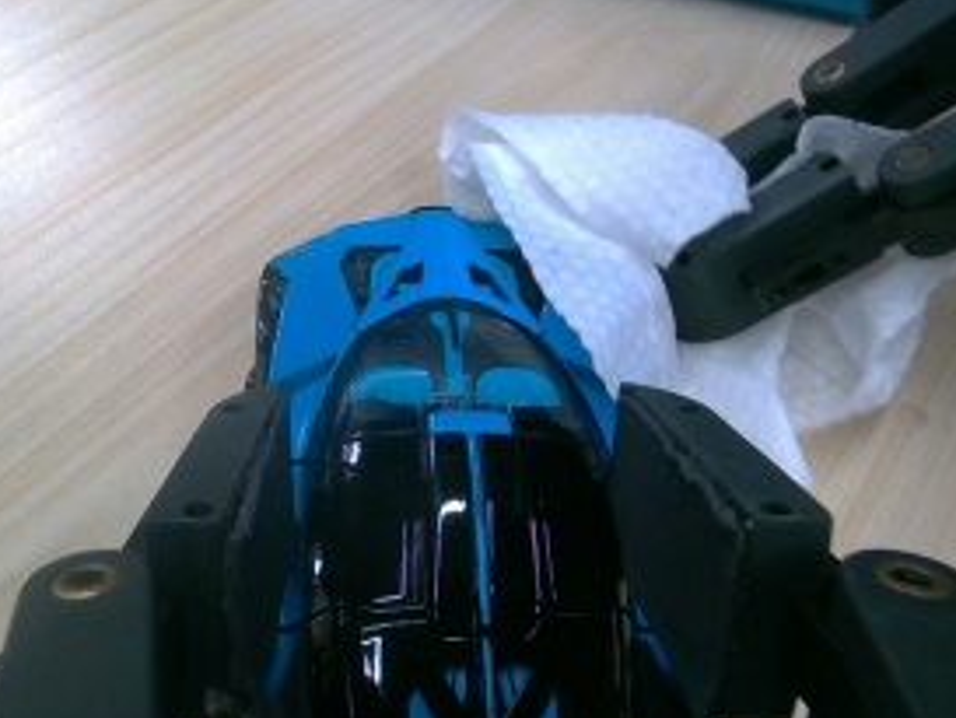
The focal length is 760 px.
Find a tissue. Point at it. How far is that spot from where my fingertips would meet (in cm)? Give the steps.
Where the fingertips would meet: at (446, 450), depth ≈ 11.4 cm
Tissue: at (607, 183), depth ≈ 13.2 cm
Forward = object depth − fingertip depth = 13.2 − 11.4 = 1.8 cm
Right of the fingertips ≈ 3.0 cm
Down from the fingertips ≈ -4.5 cm
Distance = √(forward² + right² + down²) = √(1.8² + 3.0² + (-4.5)²) = 5.7 cm
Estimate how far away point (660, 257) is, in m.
0.135
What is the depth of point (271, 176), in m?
0.180
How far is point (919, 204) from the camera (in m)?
0.117
